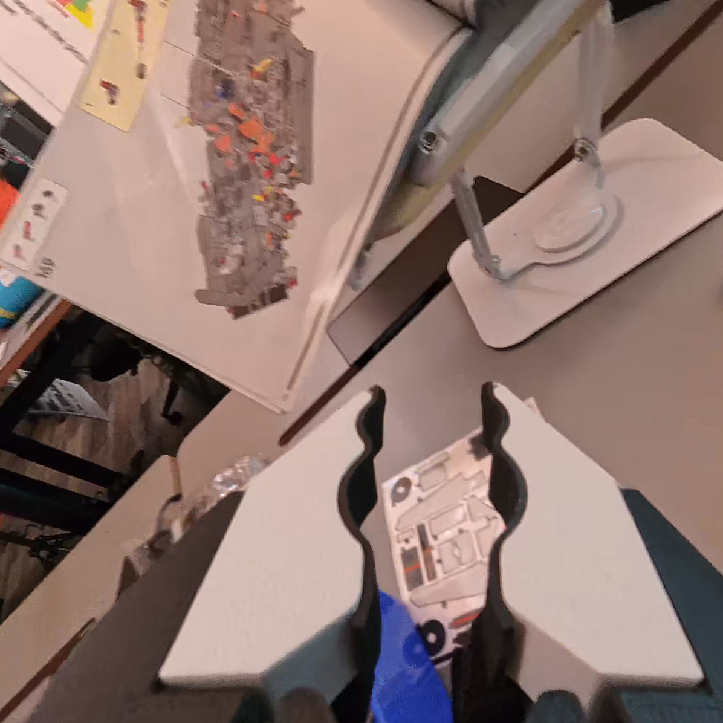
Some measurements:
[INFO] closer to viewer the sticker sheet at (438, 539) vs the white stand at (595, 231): sticker sheet
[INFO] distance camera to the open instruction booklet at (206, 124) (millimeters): 322
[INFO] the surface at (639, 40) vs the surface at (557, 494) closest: surface at (557, 494)
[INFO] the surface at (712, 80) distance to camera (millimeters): 431
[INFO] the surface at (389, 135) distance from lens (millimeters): 285
